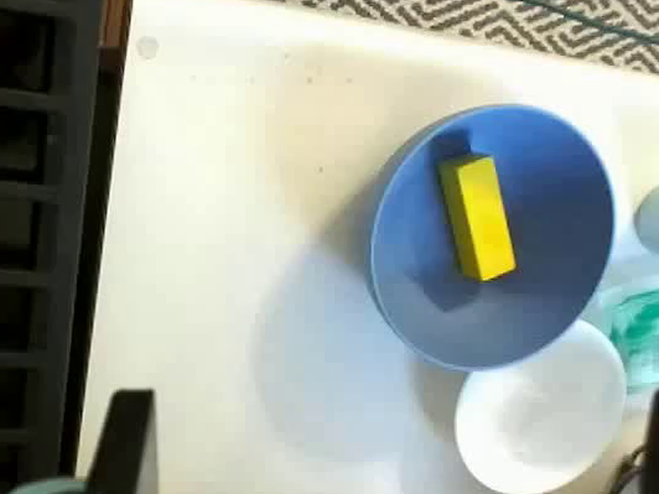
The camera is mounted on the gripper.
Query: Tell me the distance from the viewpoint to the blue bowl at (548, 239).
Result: about 594 millimeters
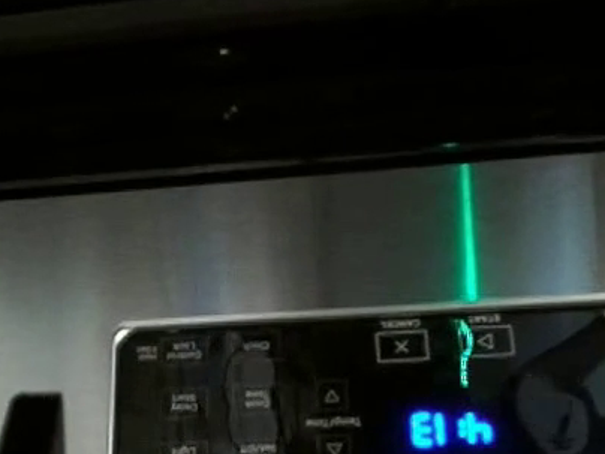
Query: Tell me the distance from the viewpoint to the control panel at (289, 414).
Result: about 414 millimeters
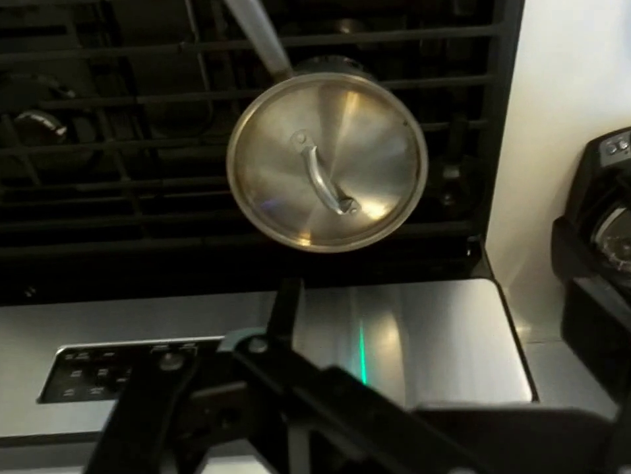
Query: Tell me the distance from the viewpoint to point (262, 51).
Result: about 401 millimeters
